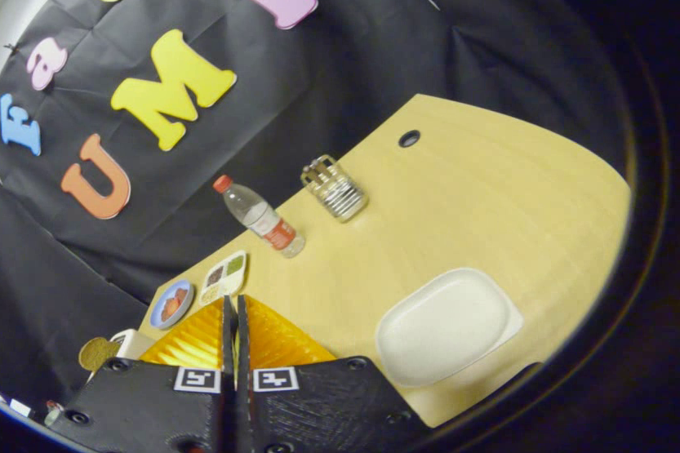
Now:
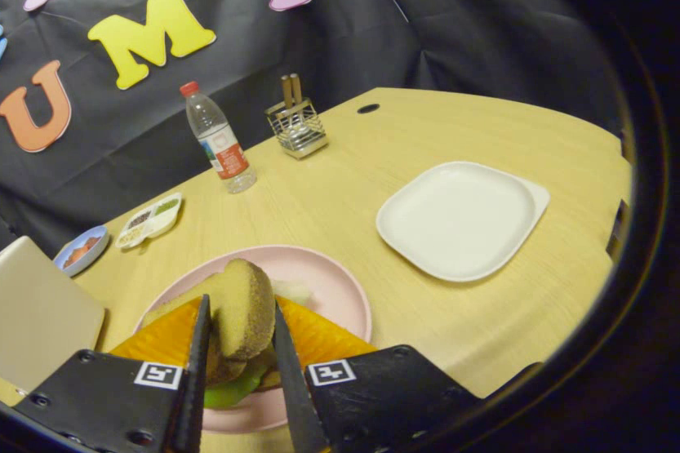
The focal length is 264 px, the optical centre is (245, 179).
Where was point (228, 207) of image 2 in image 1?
[285, 274]
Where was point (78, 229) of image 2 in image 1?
[167, 273]
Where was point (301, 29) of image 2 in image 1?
[319, 40]
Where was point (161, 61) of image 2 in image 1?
[192, 115]
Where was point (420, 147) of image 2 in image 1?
[450, 224]
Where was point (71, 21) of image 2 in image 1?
[89, 93]
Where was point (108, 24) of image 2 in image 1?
[125, 89]
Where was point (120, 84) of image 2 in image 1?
[163, 146]
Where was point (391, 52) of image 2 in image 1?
[422, 38]
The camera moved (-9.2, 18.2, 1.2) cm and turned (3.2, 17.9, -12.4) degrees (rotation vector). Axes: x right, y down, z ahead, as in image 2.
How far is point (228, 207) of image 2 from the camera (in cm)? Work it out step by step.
Same point in image 1: (285, 274)
Lens distortion: too large to triangulate
Depth ≈ 45.6 cm
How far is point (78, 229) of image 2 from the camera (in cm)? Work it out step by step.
Same point in image 1: (167, 273)
Lens distortion: too large to triangulate
Depth ≈ 82.0 cm
